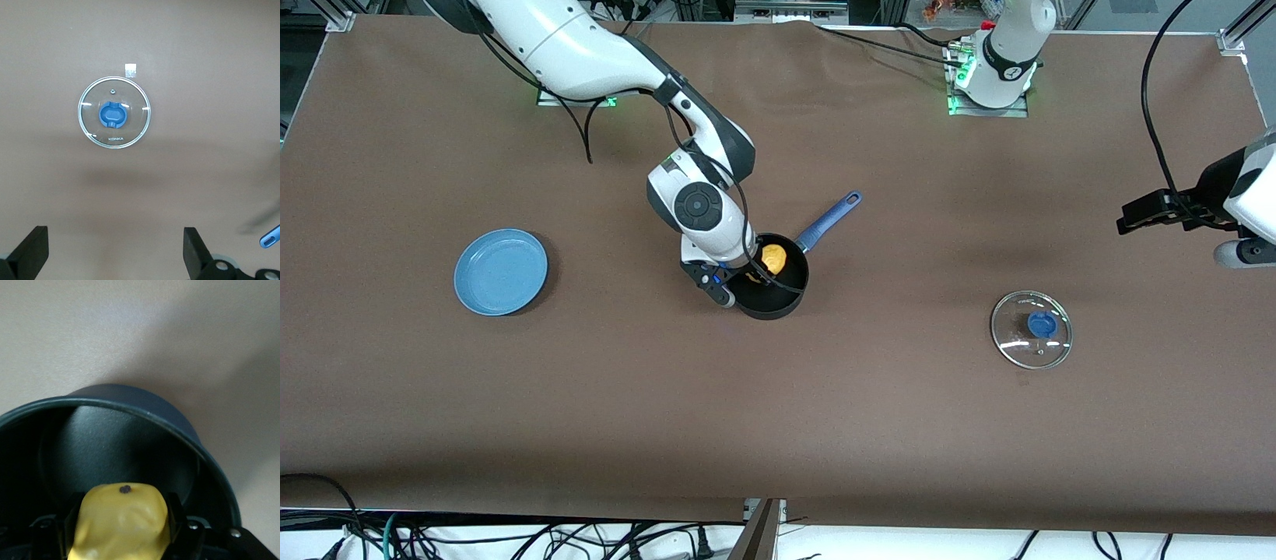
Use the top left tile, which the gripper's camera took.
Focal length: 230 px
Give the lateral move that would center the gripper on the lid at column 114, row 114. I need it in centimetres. 2.7 centimetres to the left
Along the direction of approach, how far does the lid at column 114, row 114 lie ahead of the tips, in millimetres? 347 millimetres
